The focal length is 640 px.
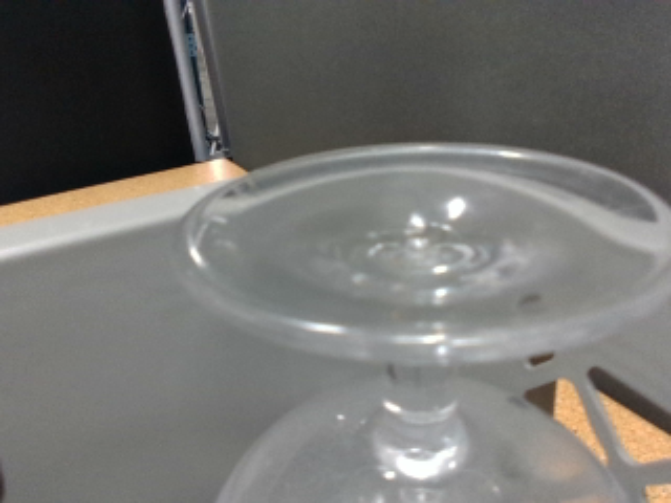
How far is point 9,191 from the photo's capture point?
2.216ft

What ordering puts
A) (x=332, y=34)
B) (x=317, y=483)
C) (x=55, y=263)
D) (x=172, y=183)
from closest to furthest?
(x=317, y=483) < (x=55, y=263) < (x=332, y=34) < (x=172, y=183)

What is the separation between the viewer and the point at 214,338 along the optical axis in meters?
0.166

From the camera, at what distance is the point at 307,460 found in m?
0.118

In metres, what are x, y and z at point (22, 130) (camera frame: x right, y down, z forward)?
(-0.335, -0.124, 0.668)

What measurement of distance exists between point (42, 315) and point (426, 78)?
31.4 cm

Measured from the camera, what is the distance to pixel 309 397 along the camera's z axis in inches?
7.34

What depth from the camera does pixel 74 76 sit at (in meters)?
0.682

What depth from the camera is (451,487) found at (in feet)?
0.350

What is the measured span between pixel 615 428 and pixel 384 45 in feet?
0.906

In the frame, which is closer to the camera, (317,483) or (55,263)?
(317,483)

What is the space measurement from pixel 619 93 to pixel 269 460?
0.249 metres

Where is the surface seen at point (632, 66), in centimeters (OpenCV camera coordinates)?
(12.7, -8.2, 28.7)

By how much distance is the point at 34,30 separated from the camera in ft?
2.128

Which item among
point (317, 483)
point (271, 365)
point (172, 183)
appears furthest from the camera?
point (172, 183)

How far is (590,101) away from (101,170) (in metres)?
0.568

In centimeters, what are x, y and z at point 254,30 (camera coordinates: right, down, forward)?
(-8.5, -20.5, 59.9)

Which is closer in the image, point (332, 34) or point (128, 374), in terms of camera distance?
point (128, 374)

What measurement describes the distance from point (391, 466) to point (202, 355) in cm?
7.2

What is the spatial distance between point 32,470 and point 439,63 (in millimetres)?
320

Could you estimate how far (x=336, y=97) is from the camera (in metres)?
0.509

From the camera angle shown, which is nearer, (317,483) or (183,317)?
(317,483)

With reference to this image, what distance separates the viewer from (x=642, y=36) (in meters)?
0.279
